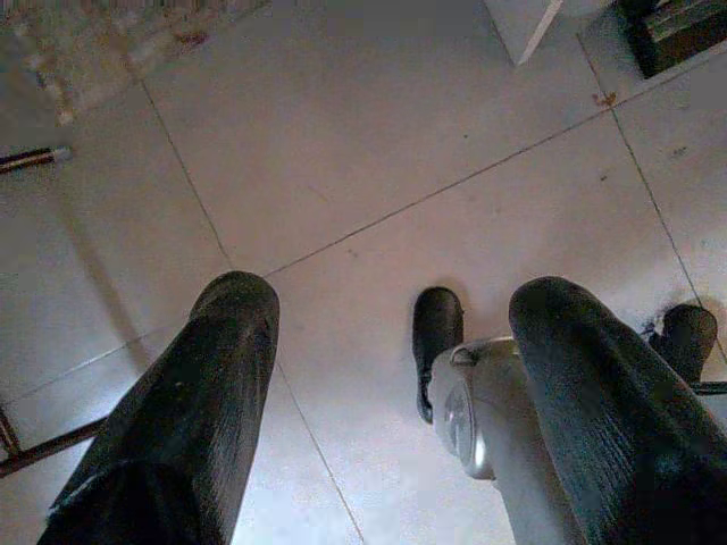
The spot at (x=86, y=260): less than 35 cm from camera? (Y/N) N
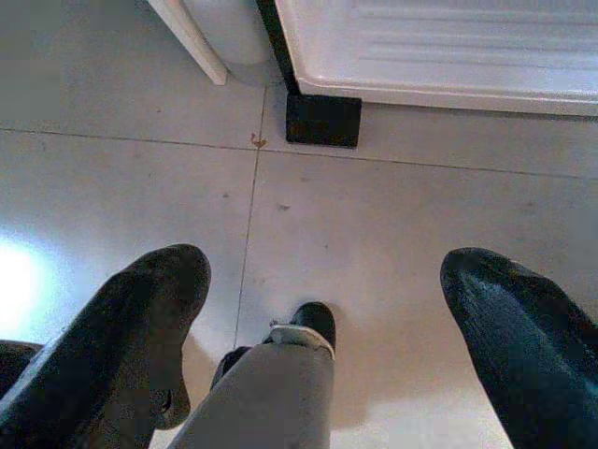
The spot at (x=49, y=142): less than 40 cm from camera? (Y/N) N
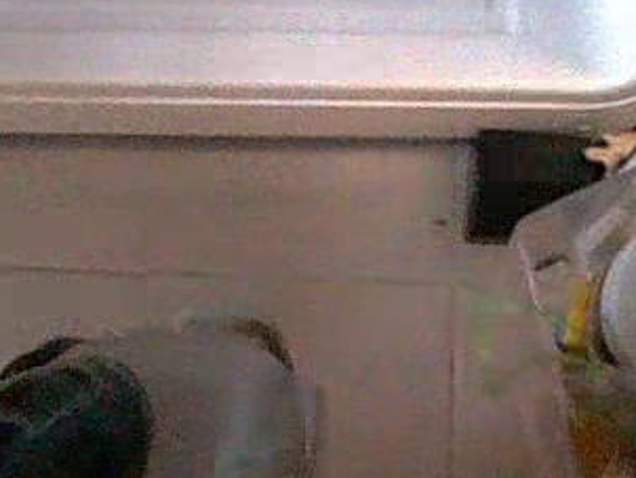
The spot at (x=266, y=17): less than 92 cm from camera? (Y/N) Y
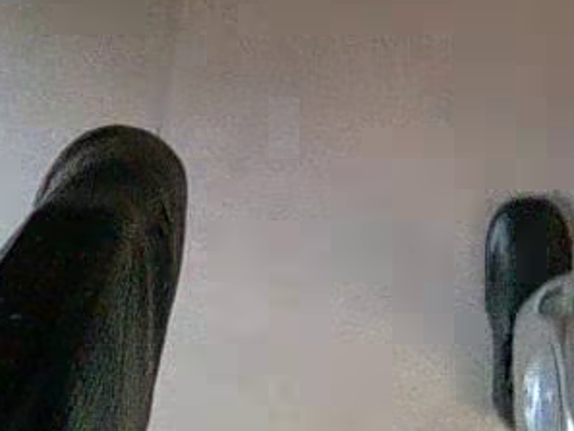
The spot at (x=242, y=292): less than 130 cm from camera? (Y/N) Y
